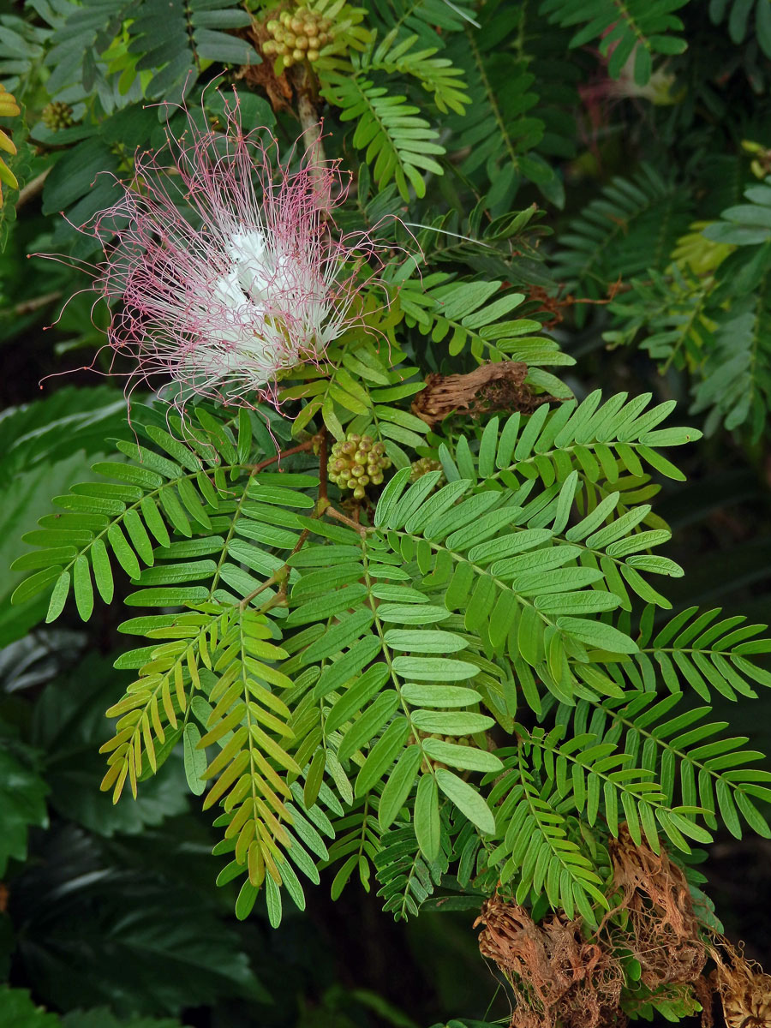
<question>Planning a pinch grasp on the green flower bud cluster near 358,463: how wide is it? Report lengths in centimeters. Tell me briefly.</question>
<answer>Roughly 1.5 cm.</answer>
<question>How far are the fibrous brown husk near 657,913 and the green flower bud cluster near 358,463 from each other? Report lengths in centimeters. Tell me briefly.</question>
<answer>Straight line: 12.0 cm.</answer>
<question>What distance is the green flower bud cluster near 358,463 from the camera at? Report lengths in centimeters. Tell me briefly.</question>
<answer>Roughly 28.9 cm.</answer>
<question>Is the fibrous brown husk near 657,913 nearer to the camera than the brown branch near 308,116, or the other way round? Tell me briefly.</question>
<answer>the fibrous brown husk</answer>
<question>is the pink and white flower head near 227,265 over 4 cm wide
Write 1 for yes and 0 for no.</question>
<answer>1</answer>
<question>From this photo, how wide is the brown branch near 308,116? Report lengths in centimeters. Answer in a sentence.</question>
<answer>My estimate is 0.5 cm.</answer>
